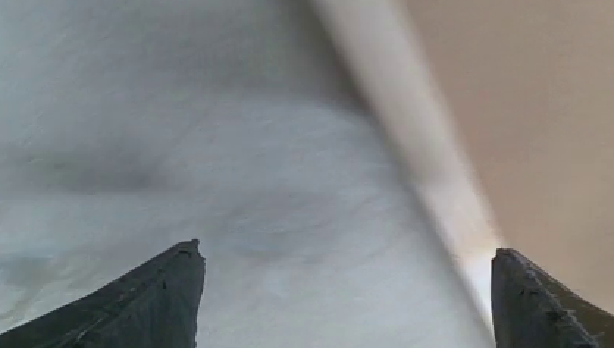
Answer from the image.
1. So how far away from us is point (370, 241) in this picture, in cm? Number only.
20
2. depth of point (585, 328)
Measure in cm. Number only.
9
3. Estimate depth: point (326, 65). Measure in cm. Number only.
16
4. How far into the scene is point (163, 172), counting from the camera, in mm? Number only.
166
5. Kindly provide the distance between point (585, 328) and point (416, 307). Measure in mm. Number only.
132
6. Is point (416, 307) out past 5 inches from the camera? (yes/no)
yes
